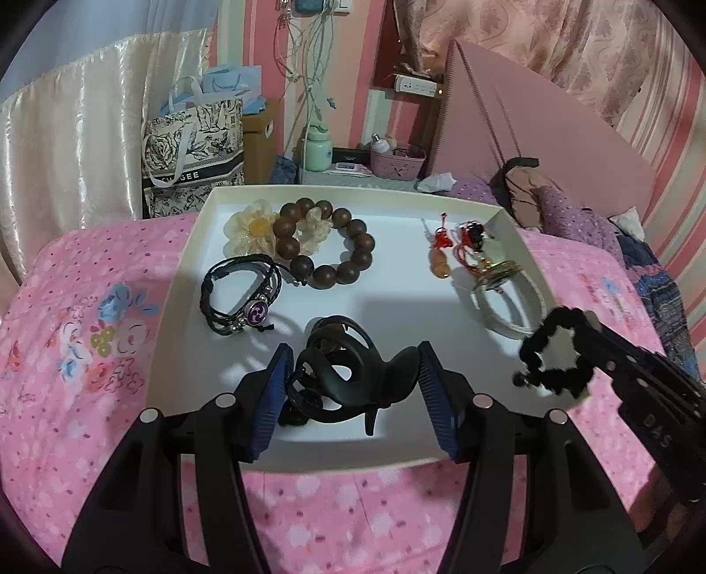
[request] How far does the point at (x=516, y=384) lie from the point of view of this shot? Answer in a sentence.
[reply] Along the camera's viewing axis, the point at (x=516, y=384) is 7.4 inches out.
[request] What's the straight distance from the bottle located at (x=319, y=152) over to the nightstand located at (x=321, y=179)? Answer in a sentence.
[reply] The real-world distance between the bottle located at (x=319, y=152) and the nightstand located at (x=321, y=179) is approximately 3.7 inches.
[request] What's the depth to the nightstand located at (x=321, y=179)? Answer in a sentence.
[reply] The distance from the camera to the nightstand located at (x=321, y=179) is 34.4 inches.
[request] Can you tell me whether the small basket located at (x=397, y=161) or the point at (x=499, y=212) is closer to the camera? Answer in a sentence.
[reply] Comparing the small basket located at (x=397, y=161) with the point at (x=499, y=212), the nearer to the camera is the point at (x=499, y=212).
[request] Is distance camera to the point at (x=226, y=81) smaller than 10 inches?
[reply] no
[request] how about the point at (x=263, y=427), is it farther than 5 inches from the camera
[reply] no
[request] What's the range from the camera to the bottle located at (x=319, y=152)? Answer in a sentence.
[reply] By my estimate, the bottle located at (x=319, y=152) is 33.7 inches from the camera.
